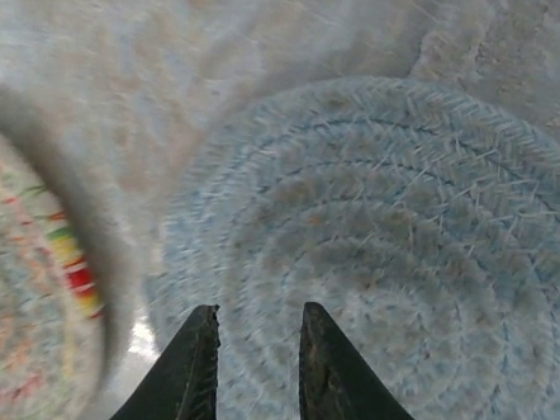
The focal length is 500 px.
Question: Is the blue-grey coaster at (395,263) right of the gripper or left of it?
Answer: That's right.

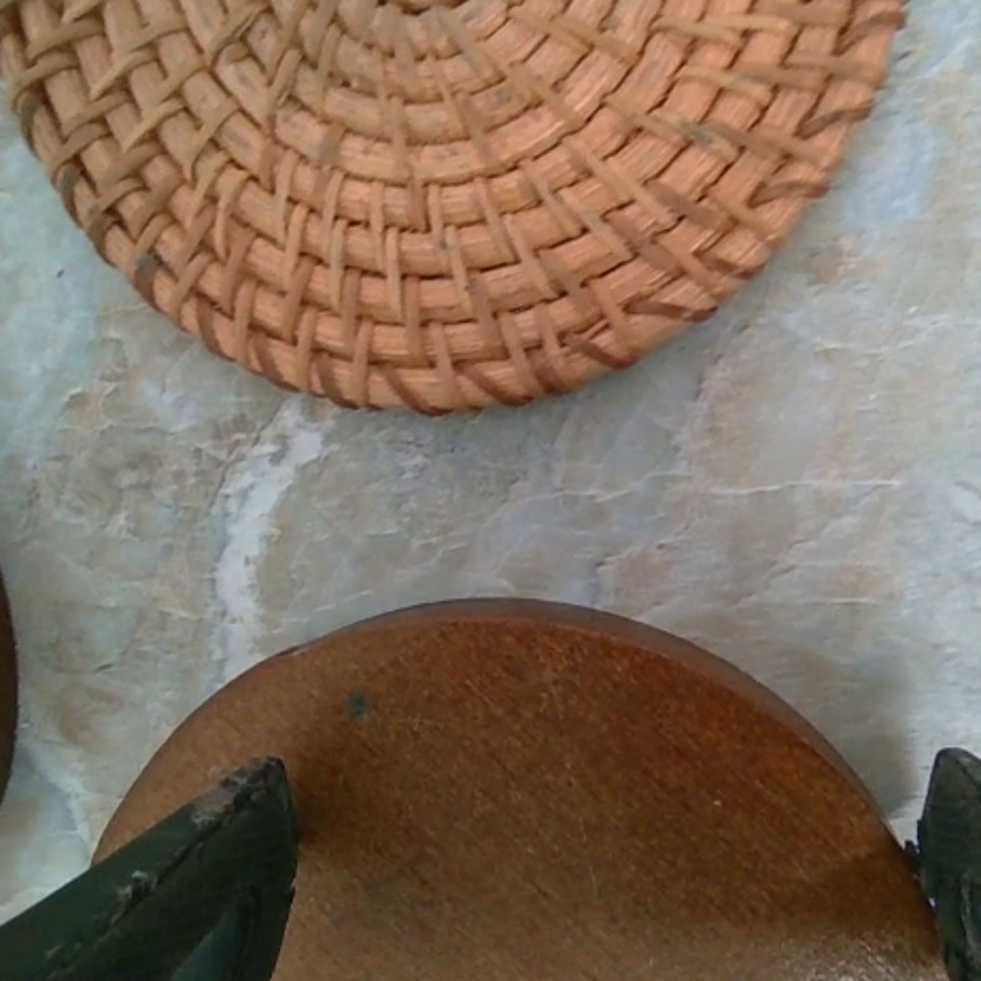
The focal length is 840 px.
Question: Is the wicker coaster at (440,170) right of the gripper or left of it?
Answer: That's left.

